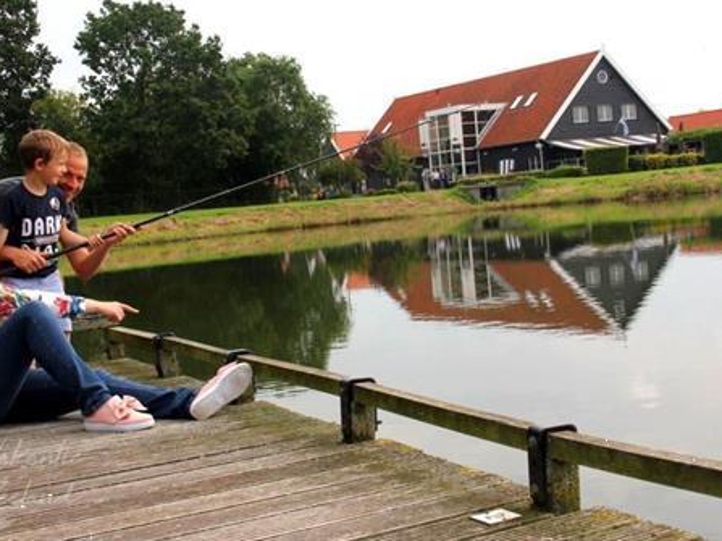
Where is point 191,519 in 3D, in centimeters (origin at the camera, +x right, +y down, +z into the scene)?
(-56, 82, 322)

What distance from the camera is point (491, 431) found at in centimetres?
335

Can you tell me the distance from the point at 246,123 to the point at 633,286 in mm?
34962

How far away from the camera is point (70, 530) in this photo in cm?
315

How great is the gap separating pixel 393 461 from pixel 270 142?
47.4 meters

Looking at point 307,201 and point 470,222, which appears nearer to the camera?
point 470,222

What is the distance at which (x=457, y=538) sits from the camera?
114 inches

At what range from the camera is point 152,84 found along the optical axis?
152 ft

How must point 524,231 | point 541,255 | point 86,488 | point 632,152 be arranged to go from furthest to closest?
point 632,152 > point 524,231 > point 541,255 > point 86,488

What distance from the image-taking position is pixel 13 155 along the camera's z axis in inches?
1781

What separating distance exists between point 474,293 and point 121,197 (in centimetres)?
3508

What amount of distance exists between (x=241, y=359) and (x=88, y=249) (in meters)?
0.97

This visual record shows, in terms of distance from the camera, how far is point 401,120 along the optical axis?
65.2m

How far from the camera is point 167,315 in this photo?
14322 millimetres

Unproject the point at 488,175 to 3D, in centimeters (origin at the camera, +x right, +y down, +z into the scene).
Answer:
(696, -520, 5352)

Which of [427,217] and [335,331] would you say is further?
[427,217]

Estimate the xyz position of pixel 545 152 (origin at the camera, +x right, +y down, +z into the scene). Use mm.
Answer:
(9980, -6393, 53235)

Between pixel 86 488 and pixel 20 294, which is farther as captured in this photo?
pixel 20 294

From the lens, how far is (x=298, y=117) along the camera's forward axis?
52373mm

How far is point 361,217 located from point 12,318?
3888cm

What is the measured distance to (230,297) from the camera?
53.4 ft

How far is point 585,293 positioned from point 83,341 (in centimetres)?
677

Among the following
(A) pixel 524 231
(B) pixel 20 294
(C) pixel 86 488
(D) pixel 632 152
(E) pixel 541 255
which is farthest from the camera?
(D) pixel 632 152
